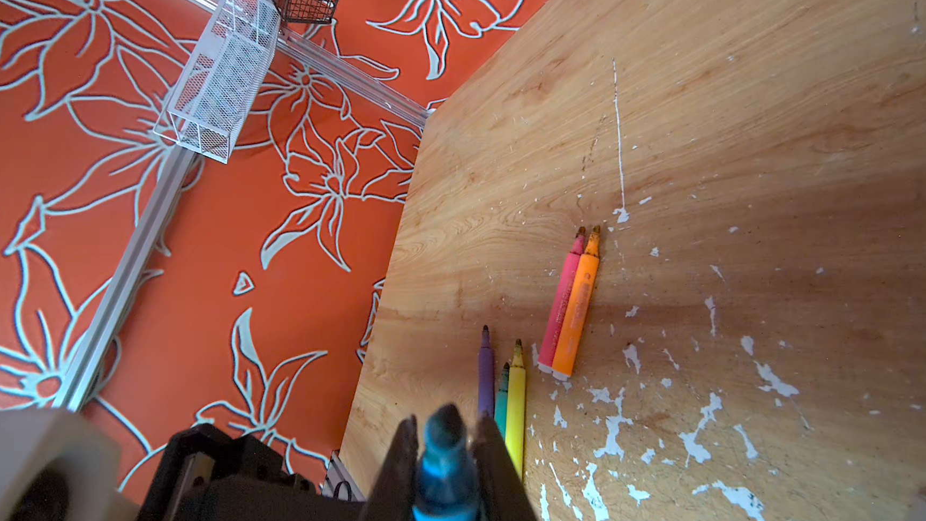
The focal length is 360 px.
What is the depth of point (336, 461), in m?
0.67
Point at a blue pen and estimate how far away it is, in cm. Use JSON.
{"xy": [444, 504], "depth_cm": 6.5}
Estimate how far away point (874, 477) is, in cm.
15.1
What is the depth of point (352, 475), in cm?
59.7
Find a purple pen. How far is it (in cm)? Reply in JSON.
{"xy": [484, 370], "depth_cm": 37.4}
